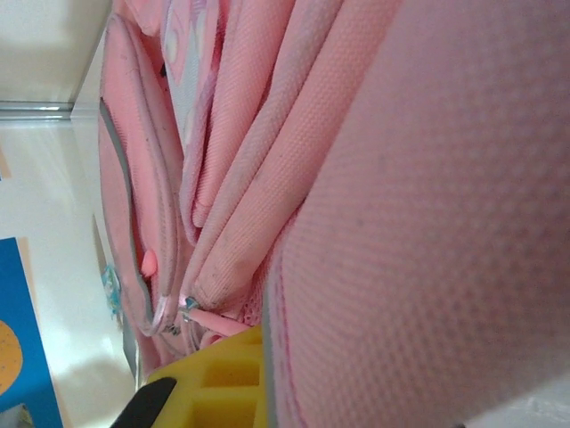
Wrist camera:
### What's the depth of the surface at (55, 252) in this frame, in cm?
Close to 67.5cm.

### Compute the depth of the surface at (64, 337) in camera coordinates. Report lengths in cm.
About 66.2cm from the camera.

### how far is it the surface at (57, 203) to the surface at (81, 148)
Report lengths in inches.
Around 4.8in, point to point.

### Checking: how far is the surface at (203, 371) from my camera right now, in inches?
The depth is 2.6in.

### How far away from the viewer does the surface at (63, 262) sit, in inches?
About 26.8in from the camera.

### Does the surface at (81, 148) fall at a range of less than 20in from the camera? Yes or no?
no

